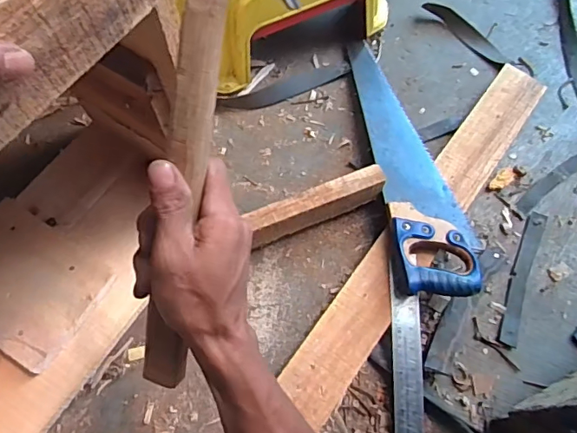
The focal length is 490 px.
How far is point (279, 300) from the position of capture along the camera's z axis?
2.178 ft

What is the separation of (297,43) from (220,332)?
24.23 inches

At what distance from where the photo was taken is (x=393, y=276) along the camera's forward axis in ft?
2.061

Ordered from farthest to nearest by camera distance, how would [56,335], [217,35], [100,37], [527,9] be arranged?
[527,9]
[56,335]
[100,37]
[217,35]

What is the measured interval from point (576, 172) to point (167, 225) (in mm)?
648

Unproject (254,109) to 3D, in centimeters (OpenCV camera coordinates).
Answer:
(-5.3, -16.9, 76.8)

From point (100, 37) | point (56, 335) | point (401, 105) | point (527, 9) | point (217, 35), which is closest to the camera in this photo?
point (217, 35)

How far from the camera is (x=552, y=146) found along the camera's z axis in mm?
725

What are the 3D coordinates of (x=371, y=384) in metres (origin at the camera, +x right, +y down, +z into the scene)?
(0.107, 0.214, 0.621)

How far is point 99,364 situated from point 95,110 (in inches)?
14.22

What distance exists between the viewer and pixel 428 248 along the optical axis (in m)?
0.638

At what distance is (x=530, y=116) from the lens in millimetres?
733

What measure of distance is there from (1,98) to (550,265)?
66.6 centimetres

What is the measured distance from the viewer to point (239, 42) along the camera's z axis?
0.694m

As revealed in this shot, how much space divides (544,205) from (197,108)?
23.08 inches

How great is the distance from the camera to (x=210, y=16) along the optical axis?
0.282 m

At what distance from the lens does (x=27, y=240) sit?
653 millimetres

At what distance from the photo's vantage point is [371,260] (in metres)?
0.643

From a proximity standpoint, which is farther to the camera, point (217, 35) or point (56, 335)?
point (56, 335)

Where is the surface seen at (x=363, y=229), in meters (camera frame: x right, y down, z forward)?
(0.107, 0.018, 0.692)

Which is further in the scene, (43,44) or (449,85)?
(449,85)

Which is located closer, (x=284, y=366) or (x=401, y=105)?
(x=284, y=366)

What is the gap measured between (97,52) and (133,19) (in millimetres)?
35
